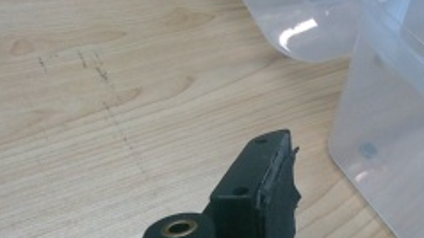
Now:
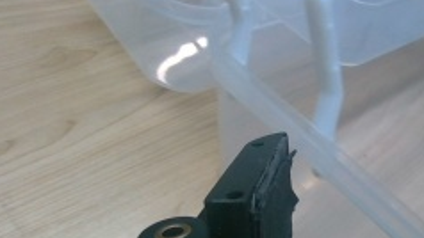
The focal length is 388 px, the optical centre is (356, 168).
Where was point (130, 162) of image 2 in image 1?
[244, 124]
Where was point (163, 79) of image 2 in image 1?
[285, 45]
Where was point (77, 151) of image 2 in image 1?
[195, 107]
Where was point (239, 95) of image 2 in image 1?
[391, 59]
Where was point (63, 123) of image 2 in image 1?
[183, 78]
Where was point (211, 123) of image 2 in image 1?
[318, 96]
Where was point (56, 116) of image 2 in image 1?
[177, 71]
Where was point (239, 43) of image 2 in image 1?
[396, 6]
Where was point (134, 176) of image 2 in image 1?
[247, 138]
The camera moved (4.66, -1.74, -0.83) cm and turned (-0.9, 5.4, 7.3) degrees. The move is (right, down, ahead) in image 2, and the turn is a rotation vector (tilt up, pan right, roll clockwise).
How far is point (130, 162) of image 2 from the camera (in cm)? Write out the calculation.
Match in image 1: (244, 124)
Lens distortion: small
Corrected for the turn = (244, 124) rotated by (0.9, -5.4, -7.3) degrees = (198, 134)
Shift in x = 198 − 130 = 68 px
Pixels from centre = 198 − 356 = -158 px
Depth = (focal length × move right − pixels from centre × move ahead) ÷ shift = (388 × 4.66 − (-158) × (-0.83)) ÷ 68 = (1808.08 − 131.14) ÷ 68 = 1676.94 ÷ 68 = 24.7 cm
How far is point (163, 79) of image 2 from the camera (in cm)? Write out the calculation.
Match in image 1: (285, 45)
Lens distortion: small
Corrected for the turn = (285, 45) rotated by (0.9, -5.4, -7.3) degrees = (230, 48)
Shift in x = 230 − 163 = 67 px
Pixels from centre = 230 − 356 = -126 px
Depth = (focal length × move right − pixels from centre × move ahead) ÷ shift = (388 × 4.66 − (-126) × (-0.83)) ÷ 67 = (1808.08 − 104.58) ÷ 67 = 1703.5 ÷ 67 = 25.4 cm
